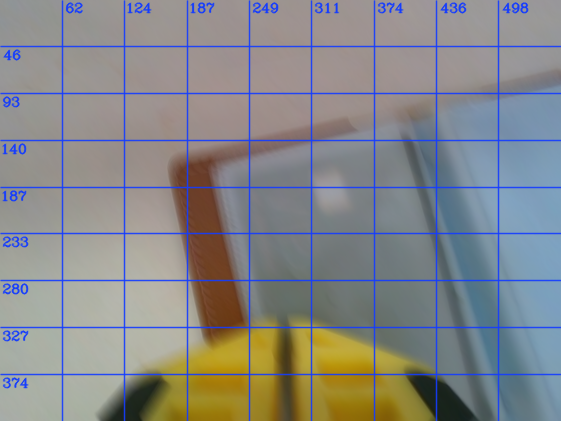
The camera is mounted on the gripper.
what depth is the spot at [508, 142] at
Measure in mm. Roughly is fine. 103
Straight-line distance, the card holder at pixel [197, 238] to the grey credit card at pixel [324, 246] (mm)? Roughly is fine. 38
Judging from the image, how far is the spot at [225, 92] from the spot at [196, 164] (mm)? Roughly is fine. 27
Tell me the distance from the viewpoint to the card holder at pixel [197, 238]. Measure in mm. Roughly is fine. 105
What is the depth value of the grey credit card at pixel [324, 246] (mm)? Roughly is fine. 100
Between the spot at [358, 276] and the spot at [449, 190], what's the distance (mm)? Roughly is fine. 38
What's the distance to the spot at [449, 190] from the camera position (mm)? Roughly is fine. 104
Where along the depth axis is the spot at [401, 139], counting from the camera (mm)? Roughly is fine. 106
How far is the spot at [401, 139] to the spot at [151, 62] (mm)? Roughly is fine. 88
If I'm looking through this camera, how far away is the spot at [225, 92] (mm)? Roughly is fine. 116
